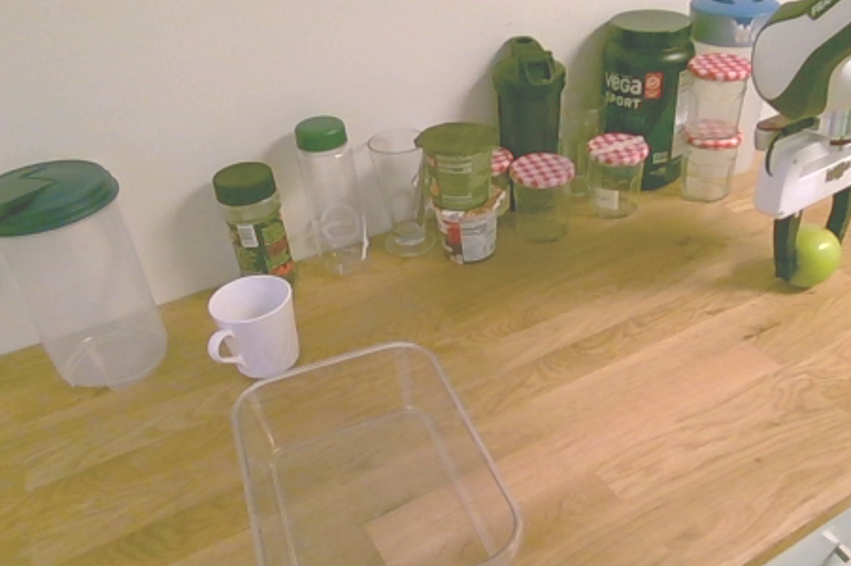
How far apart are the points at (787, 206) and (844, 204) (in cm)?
13.1
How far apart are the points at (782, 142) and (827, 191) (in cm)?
10.0
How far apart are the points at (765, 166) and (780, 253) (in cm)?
13.1
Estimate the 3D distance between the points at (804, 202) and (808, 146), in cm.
6.4
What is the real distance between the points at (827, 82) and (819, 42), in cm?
3.9
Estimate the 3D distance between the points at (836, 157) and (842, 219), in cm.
10.2
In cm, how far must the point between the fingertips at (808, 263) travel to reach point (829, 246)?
4.1
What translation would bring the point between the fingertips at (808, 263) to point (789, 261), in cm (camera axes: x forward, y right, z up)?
-4.4, -4.0, -0.1
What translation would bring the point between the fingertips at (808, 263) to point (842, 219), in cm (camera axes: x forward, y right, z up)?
-1.4, 3.4, 5.0
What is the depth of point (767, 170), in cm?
75.1
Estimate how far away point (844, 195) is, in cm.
84.9
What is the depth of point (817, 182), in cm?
78.3
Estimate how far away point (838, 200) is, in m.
0.86
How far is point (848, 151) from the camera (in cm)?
79.8
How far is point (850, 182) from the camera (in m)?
0.82
